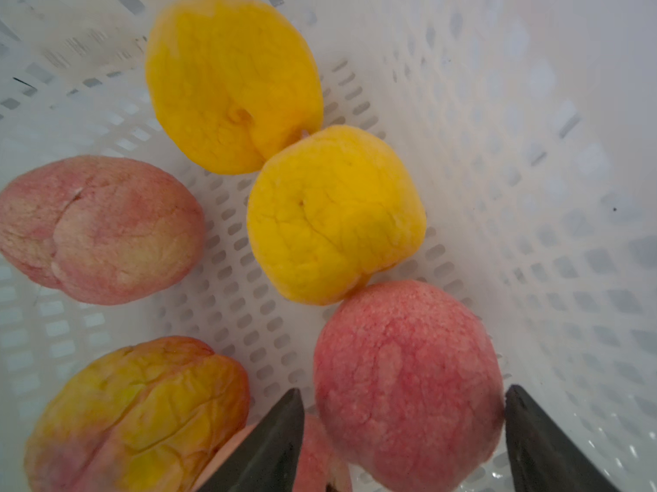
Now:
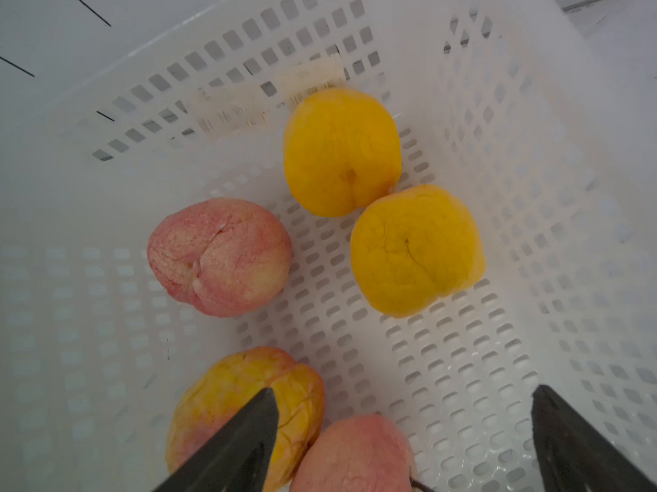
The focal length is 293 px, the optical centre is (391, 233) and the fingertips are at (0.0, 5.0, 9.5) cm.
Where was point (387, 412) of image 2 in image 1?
[319, 410]
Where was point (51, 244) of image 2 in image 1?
out of view
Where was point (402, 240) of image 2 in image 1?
[295, 203]
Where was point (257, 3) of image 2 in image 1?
out of view
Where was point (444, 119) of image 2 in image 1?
[384, 44]
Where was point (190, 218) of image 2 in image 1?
[31, 181]
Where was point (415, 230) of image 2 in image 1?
[311, 187]
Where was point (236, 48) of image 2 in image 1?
out of view
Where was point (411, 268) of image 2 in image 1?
[310, 239]
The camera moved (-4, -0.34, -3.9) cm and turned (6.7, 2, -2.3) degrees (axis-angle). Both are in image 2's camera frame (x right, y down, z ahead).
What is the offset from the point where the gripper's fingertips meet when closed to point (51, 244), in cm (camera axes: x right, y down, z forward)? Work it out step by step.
In image 1: out of view, so can't triangulate
Depth by eye: about 14.6 cm
Right of the camera = (x - centre x) * depth / focal length = (51 - 391) * 14.6 / 293 = -16.9 cm
Down from the camera = (y - centre y) * depth / focal length = (244 - 233) * 14.6 / 293 = 0.5 cm
Offset = (right, down, depth) - fingertips = (-16.9, 0.5, 14.6) - (0.0, 5.0, 9.5) = (-16.9, -4.5, 5.1) cm
Between the fingers? no
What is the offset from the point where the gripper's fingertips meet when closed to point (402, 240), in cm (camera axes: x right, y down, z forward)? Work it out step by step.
In image 1: (295, 203)
Lens distortion: small
Without the rotation = (295, 203) rotated by (-6.7, -2, 2.3) degrees = (285, 233)
Shift in x = 285 - 402 = -117 px
Pixels from centre = 285 - 391 = -106 px
Depth = (focal length * move right - pixels from centre * move ahead) / shift = (293 * (-4) - (-106) * (-3.9)) / (-117) = (-1172 - 413.4) / (-117) = -1585.4 / (-117) = 13.6 cm
Right of the camera = (x - centre x) * depth / focal length = (402 - 391) * 13.6 / 293 = 0.5 cm
Down from the camera = (y - centre y) * depth / focal length = (240 - 233) * 13.6 / 293 = 0.3 cm
Offset = (right, down, depth) - fingertips = (0.5, 0.3, 13.6) - (0.0, 5.0, 9.5) = (0.5, -4.7, 4.1) cm
Between the fingers? no
